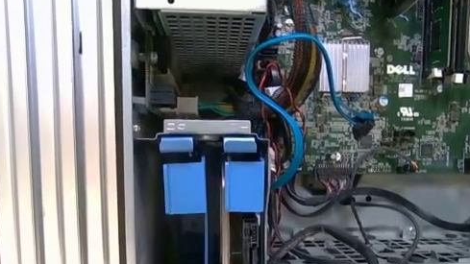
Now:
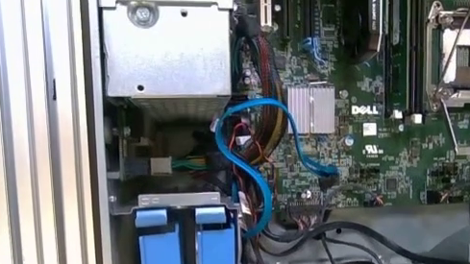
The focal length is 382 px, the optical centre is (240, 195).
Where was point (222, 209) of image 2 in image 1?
[252, 139]
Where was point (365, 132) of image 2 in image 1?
[401, 94]
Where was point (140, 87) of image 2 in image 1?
[171, 0]
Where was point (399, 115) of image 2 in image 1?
[438, 74]
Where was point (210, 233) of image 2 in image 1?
[239, 165]
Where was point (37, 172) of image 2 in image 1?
[61, 125]
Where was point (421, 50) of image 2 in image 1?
[464, 6]
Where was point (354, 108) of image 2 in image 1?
[389, 67]
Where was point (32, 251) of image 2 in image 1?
[52, 205]
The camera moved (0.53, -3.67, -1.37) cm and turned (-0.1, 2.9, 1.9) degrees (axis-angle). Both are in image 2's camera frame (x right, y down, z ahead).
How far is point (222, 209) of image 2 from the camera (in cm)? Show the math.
In image 1: (252, 139)
Lens distortion: small
Corrected for the turn = (252, 139) rotated by (0.1, -2.9, -1.9) degrees = (231, 138)
Shift in y = 138 - 209 = -71 px
Pixels from centre = 138 - 195 = -57 px
Depth = (focal length * move down - pixels from centre * move ahead) / shift = (382 * (-3.67) - (-57) * (-1.37)) / (-71) = (-1401.94 - 78.09) / (-71) = -1480.03 / (-71) = 20.8 cm
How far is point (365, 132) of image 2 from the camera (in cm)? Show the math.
In image 1: (401, 94)
Lens distortion: small
Corrected for the turn = (401, 94) rotated by (0.1, -2.9, -1.9) degrees = (375, 90)
Shift in y = 90 - 132 = -42 px
Pixels from centre = 90 - 195 = -105 px
Depth = (focal length * move down - pixels from centre * move ahead) / shift = (382 * (-3.67) - (-105) * (-1.37)) / (-42) = (-1401.94 - 143.85) / (-42) = -1545.79 / (-42) = 36.8 cm
